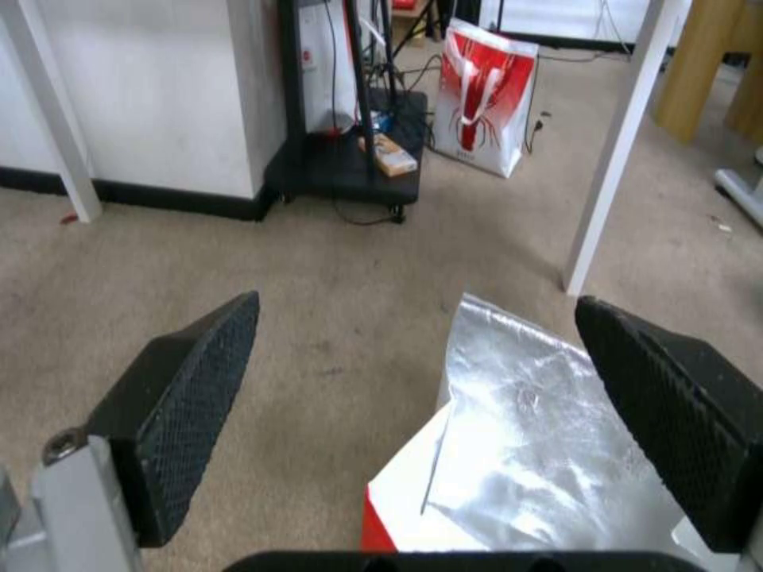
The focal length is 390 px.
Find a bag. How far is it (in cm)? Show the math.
Location: (489, 68)
Endpoints: (439, 91), (529, 105)
Span in the image = √((529 - 439)² + (105 - 91)²) = 91 px
Actual span ≈ 28.4 cm
Distance from the camera = focal length · actual span / span in the image = 390 · 28.4 / 91 = 121.7 cm
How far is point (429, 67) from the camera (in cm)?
203.0
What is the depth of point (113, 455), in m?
0.06
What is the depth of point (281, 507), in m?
0.54
